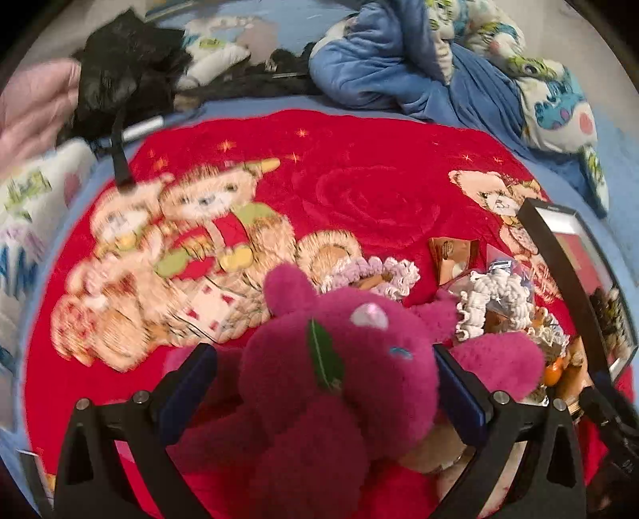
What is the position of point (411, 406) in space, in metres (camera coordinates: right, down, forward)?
(0.033, 0.048, 0.075)

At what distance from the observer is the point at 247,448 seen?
3.42 inches

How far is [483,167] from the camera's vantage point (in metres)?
0.370

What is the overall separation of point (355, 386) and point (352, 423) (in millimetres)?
15

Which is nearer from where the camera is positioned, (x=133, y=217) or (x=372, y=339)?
(x=372, y=339)

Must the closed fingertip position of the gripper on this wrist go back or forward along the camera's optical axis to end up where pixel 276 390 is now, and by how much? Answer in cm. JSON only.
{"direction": "back", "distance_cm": 4.3}

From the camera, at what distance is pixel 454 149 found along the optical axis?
1.328 feet

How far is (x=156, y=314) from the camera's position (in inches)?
6.68

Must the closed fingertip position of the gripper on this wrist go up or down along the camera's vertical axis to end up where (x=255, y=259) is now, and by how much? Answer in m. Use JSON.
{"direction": "up", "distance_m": 0.047}

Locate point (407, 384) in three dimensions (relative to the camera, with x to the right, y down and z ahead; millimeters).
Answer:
(32, 40, 77)

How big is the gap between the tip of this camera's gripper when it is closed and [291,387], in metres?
0.046

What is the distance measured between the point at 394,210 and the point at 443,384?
0.749 feet

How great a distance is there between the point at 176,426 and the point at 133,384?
12.0 cm

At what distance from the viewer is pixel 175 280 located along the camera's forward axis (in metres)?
0.193

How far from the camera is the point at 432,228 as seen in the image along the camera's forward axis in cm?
26.0

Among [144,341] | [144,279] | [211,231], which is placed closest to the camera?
[144,341]

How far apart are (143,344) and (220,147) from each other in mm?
332

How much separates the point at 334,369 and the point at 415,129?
0.540 m

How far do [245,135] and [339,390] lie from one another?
0.427m

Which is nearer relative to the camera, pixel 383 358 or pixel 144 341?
pixel 383 358

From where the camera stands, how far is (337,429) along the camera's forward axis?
74 millimetres

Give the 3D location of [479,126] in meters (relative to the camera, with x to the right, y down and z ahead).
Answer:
(0.463, -0.424, 0.499)

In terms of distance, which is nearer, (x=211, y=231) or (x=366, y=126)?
(x=211, y=231)

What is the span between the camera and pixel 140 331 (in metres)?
0.158

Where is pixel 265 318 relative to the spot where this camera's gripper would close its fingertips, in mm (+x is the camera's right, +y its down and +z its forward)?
(-41, 0, 51)

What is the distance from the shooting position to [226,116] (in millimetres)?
484

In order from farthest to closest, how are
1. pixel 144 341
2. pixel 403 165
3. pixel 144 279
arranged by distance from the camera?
pixel 403 165, pixel 144 279, pixel 144 341
